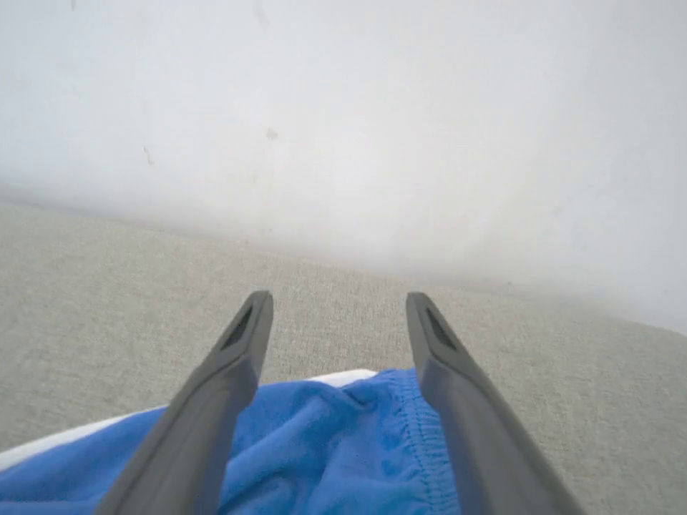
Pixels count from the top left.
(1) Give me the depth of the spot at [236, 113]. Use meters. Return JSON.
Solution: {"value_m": 0.291}
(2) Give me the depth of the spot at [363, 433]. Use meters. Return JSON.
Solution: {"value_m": 0.174}
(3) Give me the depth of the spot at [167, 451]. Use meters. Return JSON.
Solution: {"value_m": 0.061}
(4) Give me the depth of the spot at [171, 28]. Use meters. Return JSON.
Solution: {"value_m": 0.250}
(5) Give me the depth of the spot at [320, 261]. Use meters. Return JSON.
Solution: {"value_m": 0.402}
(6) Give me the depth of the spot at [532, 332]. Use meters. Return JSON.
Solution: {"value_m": 0.257}
